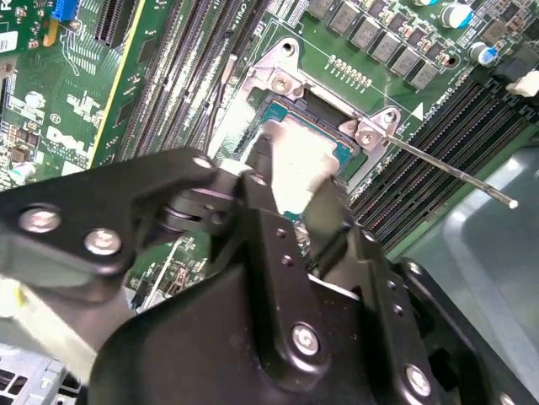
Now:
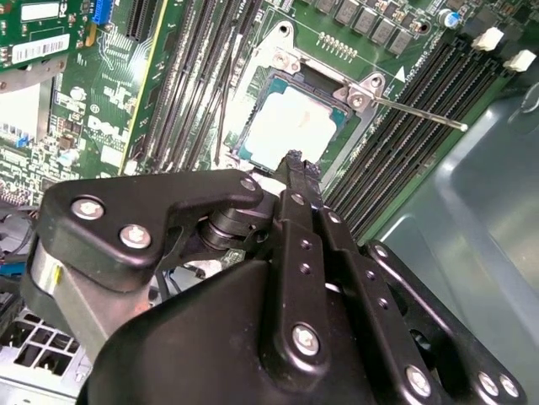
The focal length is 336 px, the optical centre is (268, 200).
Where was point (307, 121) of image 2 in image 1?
[307, 156]
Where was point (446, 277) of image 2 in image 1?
hidden
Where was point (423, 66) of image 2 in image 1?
[445, 104]
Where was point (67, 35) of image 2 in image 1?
[14, 33]
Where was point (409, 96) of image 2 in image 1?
[426, 137]
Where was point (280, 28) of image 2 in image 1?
[284, 45]
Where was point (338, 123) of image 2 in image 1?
[342, 160]
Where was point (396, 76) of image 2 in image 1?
[413, 113]
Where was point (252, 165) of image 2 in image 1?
hidden
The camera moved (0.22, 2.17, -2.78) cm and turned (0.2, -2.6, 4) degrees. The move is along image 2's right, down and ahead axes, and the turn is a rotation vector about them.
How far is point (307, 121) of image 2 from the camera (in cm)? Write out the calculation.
Same point in image 1: (307, 156)
Lens distortion: small
Corrected for the turn = (307, 156) rotated by (-0.2, 2.6, -4) degrees = (319, 154)
Shift in y = 154 - 121 = 33 px
Pixels from centre = 154 - 200 = -46 px
Depth = (focal length * move down - pixels from centre * move ahead) / shift = (336 * 2.17 - (-46) * (-2.78)) / 33 = (729.12 - 127.88) / 33 = 601.24 / 33 = 18.2 cm
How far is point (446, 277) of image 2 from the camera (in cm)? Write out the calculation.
Same point in image 1: hidden, so can't triangulate
Depth: about 16.7 cm
